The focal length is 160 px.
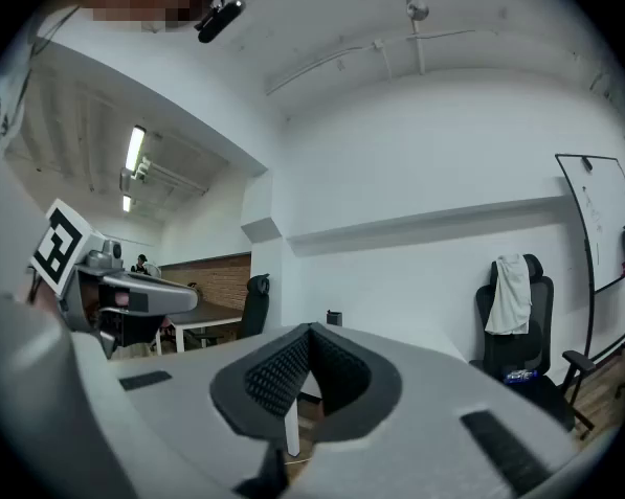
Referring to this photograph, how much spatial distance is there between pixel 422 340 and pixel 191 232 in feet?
12.353

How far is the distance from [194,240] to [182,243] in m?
0.724

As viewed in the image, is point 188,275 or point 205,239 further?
point 188,275

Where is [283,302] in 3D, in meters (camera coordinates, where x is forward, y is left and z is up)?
(1.221, 0.234, -0.429)

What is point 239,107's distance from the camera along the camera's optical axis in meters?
1.111

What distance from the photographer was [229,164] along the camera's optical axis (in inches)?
95.12

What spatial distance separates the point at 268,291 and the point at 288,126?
6.532ft

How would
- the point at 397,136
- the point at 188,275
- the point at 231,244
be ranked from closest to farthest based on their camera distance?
1. the point at 397,136
2. the point at 231,244
3. the point at 188,275

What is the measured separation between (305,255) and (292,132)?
149.6cm

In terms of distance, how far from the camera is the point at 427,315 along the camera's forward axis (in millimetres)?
875

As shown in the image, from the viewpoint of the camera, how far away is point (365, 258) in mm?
1158

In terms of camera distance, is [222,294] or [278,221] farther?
[222,294]

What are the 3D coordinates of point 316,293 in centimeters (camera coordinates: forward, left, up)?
(129.9, -3.6, -36.9)

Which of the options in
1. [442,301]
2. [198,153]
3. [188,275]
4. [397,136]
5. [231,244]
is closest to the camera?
[442,301]

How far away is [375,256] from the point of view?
1.125 m

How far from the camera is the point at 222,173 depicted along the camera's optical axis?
2491mm

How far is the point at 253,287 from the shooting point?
1.181 meters

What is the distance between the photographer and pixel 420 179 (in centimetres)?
89.1

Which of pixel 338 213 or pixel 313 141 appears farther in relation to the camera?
pixel 313 141

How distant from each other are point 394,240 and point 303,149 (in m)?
1.258

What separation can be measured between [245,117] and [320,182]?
1.007 metres

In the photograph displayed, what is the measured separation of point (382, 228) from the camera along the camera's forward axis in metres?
1.135

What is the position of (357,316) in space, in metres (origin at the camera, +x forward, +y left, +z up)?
(1.101, -0.334, -0.497)
